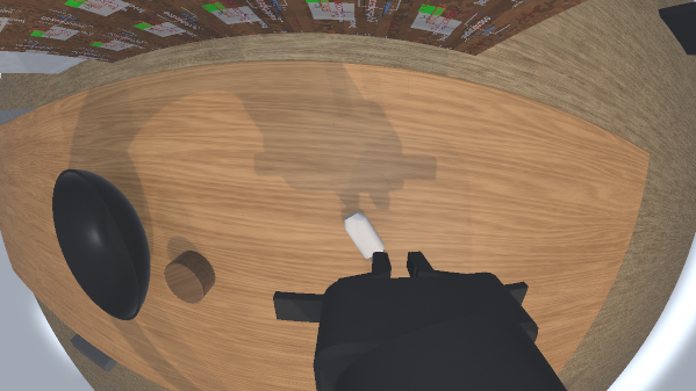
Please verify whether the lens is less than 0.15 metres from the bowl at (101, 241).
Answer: No
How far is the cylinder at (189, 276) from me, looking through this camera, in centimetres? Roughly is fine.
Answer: Maybe 18 centimetres.
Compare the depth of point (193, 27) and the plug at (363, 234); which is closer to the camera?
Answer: That would be the plug at (363, 234).
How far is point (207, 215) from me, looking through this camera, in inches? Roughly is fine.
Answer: Point (207, 215) sits about 8 inches away.
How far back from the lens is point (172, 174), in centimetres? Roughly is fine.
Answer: It's about 18 centimetres away.
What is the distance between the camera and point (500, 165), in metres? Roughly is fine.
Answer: 0.18 metres or so.
